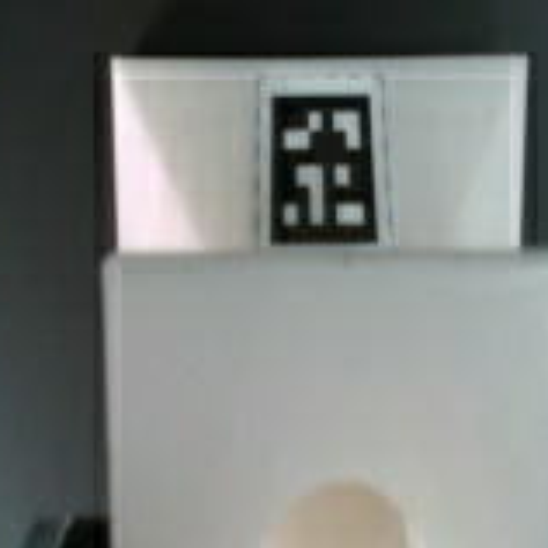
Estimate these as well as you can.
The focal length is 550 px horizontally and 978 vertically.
Guess how far the surface at 46,5 is from the lens. In cm, please. Answer in a sentence. In camera coordinates, the surface at 46,5 has a depth of 12.6 centimetres.
Please tell me the depth of the surface at 456,29 as seen from the camera. In cm, please. Answer in a sentence. In camera coordinates, the surface at 456,29 has a depth of 12.4 centimetres.
I need to know if the surface at 532,192 is closer than 10 centimetres to the camera. no
Give me the depth of the surface at 348,19. In cm, please. Answer in a sentence. The estimated depth of the surface at 348,19 from the camera is 12.5 centimetres.
Calculate the distance from the surface at 532,192 to the surface at 456,29. In cm, please. Answer in a sentence. From the surface at 532,192 to the surface at 456,29 it is 2.8 centimetres.
